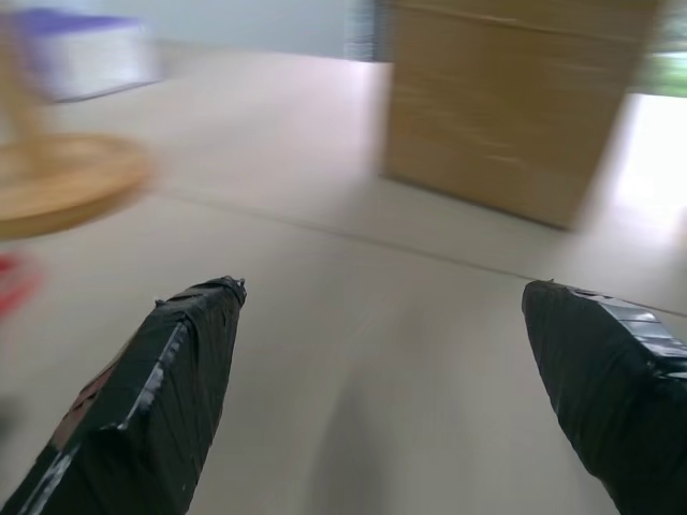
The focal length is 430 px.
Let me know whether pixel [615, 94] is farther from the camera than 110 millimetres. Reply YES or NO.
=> YES
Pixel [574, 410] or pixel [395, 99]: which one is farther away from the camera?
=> Pixel [395, 99]
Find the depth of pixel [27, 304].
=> Approx. 190 millimetres
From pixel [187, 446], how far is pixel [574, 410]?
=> Approx. 69 millimetres
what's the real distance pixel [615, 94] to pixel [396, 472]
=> Approx. 205 millimetres
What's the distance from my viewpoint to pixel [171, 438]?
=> Approx. 62 millimetres
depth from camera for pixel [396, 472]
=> Approx. 128 millimetres
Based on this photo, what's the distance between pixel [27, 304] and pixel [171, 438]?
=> Approx. 174 millimetres
